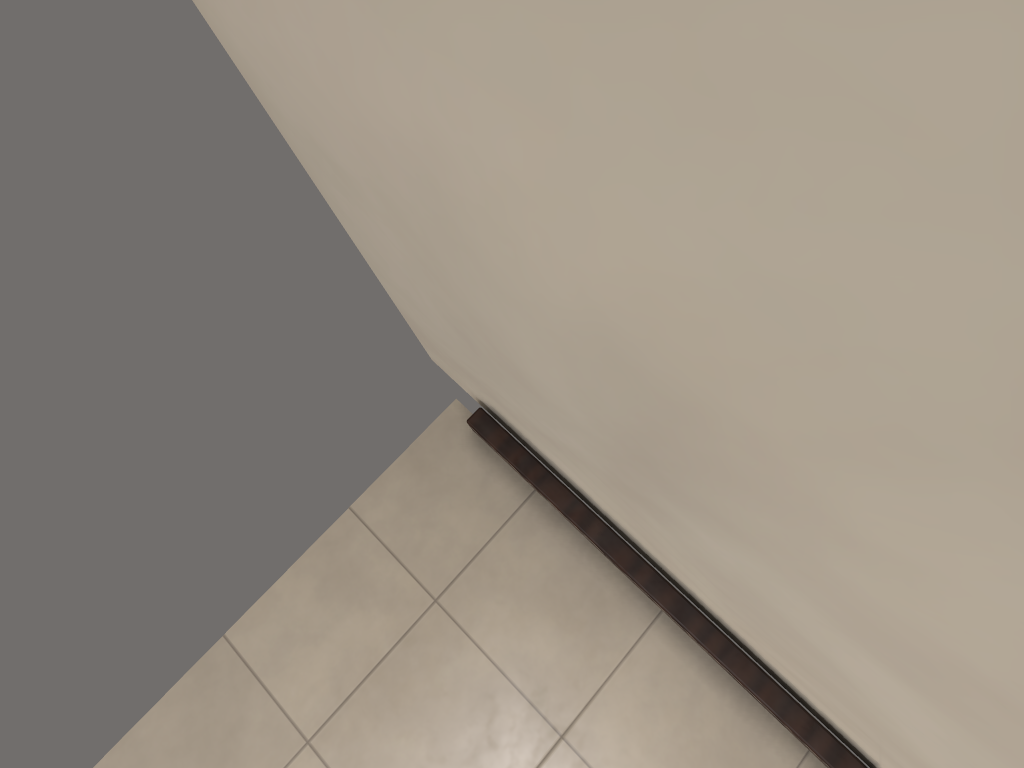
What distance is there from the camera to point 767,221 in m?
0.096

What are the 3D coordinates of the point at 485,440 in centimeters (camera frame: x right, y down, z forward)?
(-4.9, 10.5, 83.1)

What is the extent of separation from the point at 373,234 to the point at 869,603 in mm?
433

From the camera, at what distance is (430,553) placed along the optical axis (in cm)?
87.5

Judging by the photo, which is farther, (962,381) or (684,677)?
(684,677)

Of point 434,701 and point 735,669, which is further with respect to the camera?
point 434,701

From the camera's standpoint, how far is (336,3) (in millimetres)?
157

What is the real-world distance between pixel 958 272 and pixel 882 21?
0.141ft

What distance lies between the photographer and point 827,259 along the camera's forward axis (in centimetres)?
9.3

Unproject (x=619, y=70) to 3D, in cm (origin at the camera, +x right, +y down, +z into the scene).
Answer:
(2.3, -6.6, 9.5)

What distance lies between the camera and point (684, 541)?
44.0 centimetres

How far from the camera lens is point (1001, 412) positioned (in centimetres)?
9.0

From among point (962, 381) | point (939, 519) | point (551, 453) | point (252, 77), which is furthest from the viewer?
point (551, 453)

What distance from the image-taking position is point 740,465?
204 mm

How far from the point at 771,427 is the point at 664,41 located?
0.127 metres

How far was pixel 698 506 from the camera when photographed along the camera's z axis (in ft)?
1.009

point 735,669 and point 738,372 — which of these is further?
point 735,669

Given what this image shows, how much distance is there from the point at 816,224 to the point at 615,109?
0.050m

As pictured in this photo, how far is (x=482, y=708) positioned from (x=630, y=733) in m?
0.264

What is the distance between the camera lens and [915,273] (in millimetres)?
82

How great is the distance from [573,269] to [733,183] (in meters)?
0.086

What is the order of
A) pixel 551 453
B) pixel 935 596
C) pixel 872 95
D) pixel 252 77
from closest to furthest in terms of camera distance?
pixel 872 95
pixel 935 596
pixel 252 77
pixel 551 453

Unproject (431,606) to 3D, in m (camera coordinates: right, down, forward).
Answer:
(-0.153, 0.422, 0.851)
